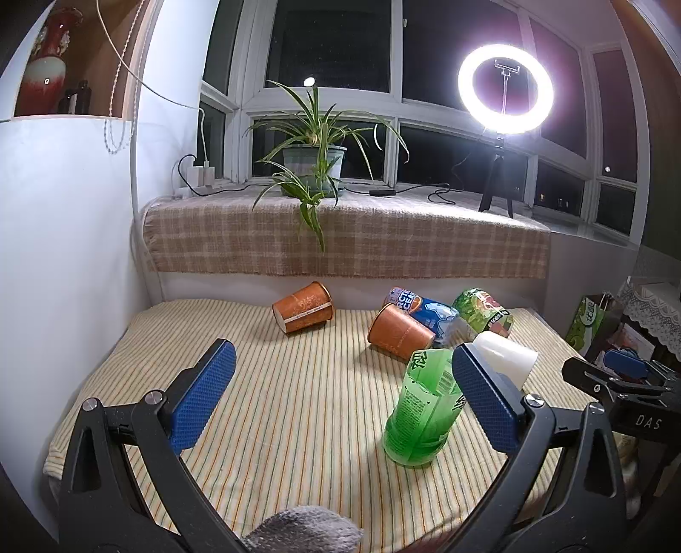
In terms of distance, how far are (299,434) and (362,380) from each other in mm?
119

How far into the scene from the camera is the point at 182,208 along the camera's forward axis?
0.432 metres

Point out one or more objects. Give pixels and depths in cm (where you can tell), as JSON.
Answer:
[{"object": "potted plant", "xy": [313, 164]}, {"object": "striped table", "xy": [298, 409], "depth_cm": 27.6}, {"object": "green cut-bottle cup", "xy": [422, 409], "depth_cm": 17.5}, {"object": "blue cup", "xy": [426, 309], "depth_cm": 40.0}, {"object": "white wall", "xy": [64, 255]}, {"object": "ring light", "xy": [505, 89]}]

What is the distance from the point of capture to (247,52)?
0.849 meters

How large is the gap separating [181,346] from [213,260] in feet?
0.600

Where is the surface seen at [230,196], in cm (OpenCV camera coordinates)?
(-25.6, -16.9, 55.2)

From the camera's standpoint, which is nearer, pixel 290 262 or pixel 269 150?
pixel 290 262

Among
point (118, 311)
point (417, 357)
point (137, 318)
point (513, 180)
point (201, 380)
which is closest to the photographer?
point (201, 380)

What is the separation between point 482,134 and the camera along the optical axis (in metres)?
1.109

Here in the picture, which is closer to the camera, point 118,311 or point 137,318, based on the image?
point 118,311

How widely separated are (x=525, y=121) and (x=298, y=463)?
78.7 cm

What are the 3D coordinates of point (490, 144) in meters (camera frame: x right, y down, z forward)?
(0.822, -0.689, 1.158)

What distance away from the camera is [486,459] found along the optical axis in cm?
19.7

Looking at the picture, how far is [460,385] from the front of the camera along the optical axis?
0.094 m

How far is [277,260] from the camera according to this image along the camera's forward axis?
475 mm

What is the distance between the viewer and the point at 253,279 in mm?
490

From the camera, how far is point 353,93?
3.296 ft

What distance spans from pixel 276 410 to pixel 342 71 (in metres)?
1.310
